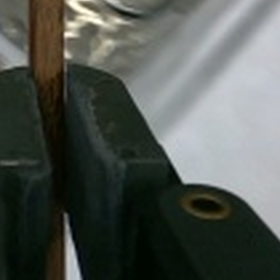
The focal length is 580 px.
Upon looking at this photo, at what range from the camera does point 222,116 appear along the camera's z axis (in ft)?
0.766

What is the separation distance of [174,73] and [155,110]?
18 mm

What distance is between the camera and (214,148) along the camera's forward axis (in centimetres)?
22.9

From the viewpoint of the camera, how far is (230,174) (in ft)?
0.746

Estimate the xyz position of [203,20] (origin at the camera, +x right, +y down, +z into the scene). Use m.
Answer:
(0.025, -0.049, 0.243)

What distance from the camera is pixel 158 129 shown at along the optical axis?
0.227 metres

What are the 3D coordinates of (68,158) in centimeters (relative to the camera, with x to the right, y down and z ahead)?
(-1.2, 0.3, 9.3)

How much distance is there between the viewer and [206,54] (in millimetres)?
240

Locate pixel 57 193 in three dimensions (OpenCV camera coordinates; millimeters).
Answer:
(-14, 9, 96)

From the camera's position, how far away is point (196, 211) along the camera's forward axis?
2.88 inches

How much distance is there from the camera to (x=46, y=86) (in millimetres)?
93

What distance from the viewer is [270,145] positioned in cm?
23.4

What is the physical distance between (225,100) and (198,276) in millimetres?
177

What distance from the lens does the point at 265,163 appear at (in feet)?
0.758
